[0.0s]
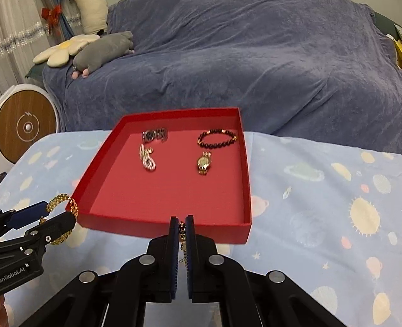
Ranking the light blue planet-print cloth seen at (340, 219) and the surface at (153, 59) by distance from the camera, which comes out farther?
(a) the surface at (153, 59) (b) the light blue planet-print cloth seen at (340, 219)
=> (a) the surface at (153, 59)
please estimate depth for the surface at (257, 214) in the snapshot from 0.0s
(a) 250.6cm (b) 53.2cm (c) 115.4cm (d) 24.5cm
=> (d) 24.5cm
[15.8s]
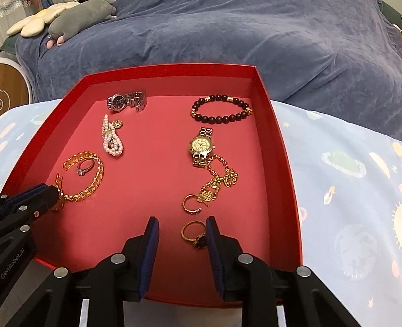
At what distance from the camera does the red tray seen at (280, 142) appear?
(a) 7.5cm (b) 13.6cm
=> (b) 13.6cm
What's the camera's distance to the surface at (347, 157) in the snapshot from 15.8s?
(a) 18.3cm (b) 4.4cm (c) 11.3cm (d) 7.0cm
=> (a) 18.3cm
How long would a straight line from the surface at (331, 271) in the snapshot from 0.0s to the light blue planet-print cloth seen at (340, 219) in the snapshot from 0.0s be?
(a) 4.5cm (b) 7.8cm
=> (b) 7.8cm
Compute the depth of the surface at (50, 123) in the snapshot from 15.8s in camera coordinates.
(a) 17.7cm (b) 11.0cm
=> (a) 17.7cm
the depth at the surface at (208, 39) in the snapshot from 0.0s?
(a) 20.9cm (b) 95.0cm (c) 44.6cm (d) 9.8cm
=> (b) 95.0cm
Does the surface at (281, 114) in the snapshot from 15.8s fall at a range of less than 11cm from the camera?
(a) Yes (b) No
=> (b) No
